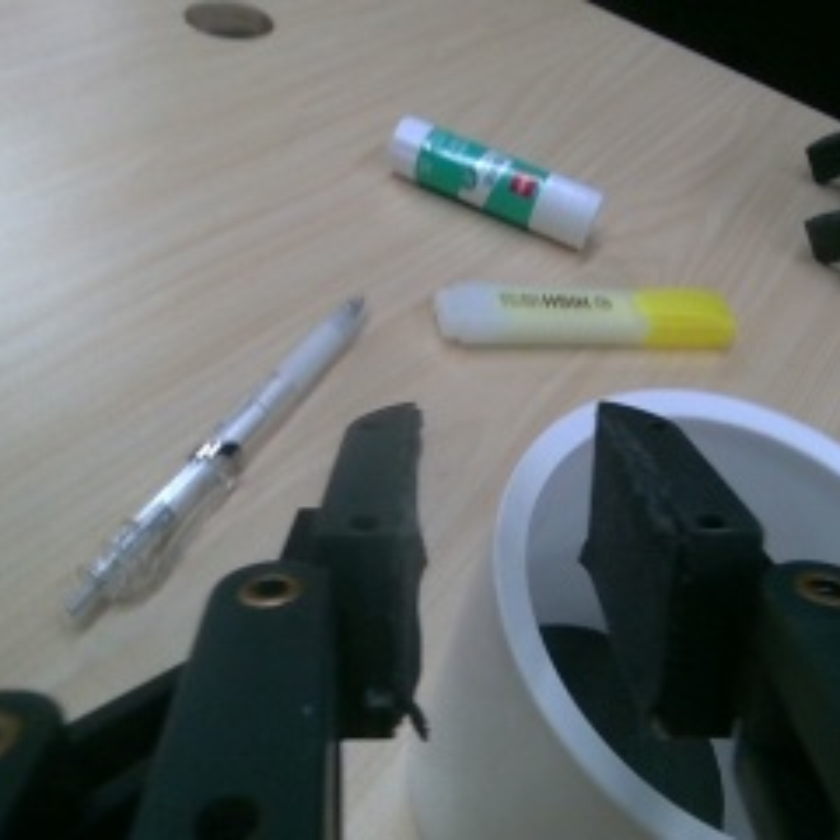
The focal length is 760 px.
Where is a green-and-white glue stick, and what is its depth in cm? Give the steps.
Location: (495, 169)
Opposite edges: (389, 141), (594, 223)
Span in the image = √((594 - 389)² + (223 - 141)²) = 221 px
Physical span ≈ 9.6 cm
Depth = focal length × physical span / span in the image = 760 × 9.6 / 221 = 33.0 cm
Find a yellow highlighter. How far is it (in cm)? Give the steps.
Location: (586, 316)
Opposite edges: (583, 343), (585, 287)
Span in the image = √((585 - 583)² + (343 - 287)²) = 56 px
Physical span ≈ 2.2 cm
Depth = focal length × physical span / span in the image = 760 × 2.2 / 56 = 29.9 cm
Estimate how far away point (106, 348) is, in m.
0.251
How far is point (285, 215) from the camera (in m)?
0.315
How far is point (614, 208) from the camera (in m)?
0.366
